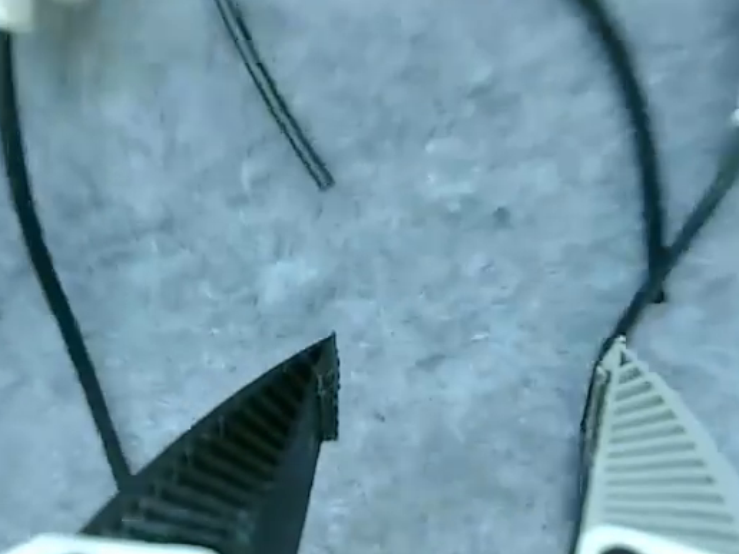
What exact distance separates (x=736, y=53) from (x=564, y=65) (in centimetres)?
3.3

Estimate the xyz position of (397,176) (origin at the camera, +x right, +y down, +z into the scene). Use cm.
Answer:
(0.6, -2.2, 13.8)

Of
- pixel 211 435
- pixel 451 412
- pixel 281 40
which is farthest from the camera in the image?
pixel 451 412

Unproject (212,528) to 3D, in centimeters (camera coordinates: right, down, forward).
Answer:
(-2.0, 3.2, 8.4)

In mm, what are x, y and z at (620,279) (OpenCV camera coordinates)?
(55, 1, 142)

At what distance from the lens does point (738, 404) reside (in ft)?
0.487

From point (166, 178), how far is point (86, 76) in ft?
0.085

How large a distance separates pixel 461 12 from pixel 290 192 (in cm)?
5.1

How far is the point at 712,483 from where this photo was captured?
0.285ft

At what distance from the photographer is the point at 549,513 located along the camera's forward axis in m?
0.161

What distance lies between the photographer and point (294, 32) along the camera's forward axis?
0.131 m

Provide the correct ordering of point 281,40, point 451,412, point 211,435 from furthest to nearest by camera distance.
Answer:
point 451,412 → point 281,40 → point 211,435

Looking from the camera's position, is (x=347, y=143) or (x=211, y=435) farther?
(x=347, y=143)

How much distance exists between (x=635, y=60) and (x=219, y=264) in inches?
3.83

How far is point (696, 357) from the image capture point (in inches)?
5.74

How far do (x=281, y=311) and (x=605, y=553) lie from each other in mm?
91

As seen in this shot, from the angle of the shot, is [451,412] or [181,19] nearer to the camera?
[181,19]

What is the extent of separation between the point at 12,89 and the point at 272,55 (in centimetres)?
5.3

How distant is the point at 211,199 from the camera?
0.143 meters

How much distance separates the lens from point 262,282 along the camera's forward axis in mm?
148

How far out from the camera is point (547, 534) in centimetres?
16.2

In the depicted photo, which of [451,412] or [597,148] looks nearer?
[597,148]

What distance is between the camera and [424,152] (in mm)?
136
